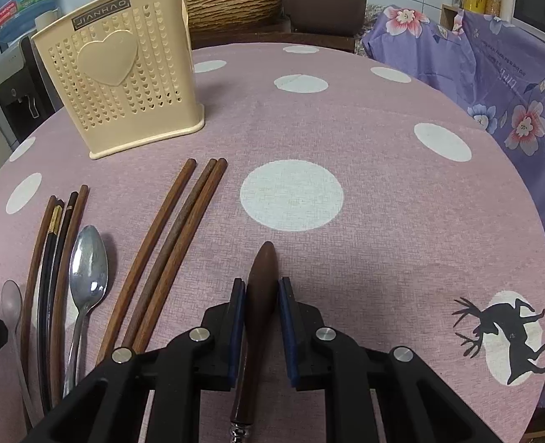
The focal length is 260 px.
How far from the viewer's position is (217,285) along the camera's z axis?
133 millimetres

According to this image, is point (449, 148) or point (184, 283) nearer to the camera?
point (184, 283)

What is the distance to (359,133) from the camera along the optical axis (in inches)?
8.65

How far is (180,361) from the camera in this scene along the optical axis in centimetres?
6.1

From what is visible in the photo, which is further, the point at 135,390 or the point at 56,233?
the point at 56,233

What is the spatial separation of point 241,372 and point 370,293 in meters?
0.077

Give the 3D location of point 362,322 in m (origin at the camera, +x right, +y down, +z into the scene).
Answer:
(0.046, 0.051, 0.117)

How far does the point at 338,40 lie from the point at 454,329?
2.306ft

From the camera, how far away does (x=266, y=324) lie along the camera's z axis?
0.113 m

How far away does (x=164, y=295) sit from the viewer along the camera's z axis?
12.7 centimetres

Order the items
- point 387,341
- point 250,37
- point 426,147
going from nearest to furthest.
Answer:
point 387,341
point 426,147
point 250,37

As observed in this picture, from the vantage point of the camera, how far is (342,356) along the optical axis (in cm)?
6.5

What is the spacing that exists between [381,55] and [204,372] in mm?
734

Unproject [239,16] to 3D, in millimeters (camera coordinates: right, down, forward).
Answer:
(-88, -596, 562)

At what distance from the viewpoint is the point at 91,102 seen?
17.3 centimetres

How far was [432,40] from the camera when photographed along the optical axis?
0.453m

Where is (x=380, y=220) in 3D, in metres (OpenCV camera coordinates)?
(0.070, -0.001, 0.157)

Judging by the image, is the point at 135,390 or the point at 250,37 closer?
the point at 135,390

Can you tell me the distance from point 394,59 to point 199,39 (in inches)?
21.33

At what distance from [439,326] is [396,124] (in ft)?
0.671

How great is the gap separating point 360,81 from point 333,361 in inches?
14.10

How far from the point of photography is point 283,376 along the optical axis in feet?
0.337

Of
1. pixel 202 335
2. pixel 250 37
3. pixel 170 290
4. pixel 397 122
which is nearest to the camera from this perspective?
pixel 202 335
